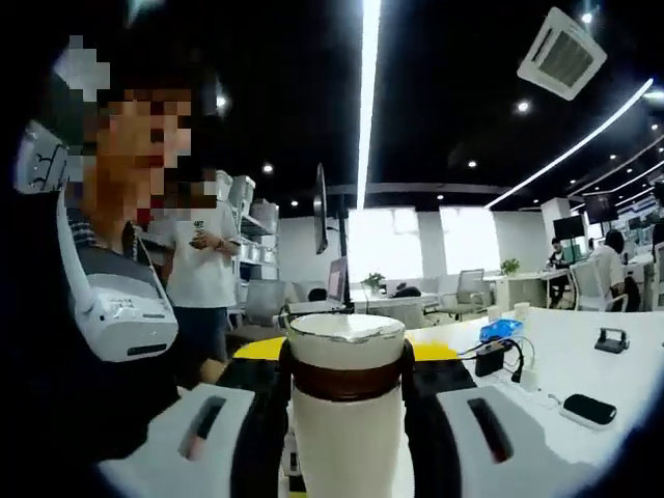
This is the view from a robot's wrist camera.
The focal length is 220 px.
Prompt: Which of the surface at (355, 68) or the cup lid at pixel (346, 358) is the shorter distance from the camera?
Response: cup lid at pixel (346, 358)

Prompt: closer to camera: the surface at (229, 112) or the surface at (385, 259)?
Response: surface at (229, 112)

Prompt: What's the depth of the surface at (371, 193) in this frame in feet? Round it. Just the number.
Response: 16

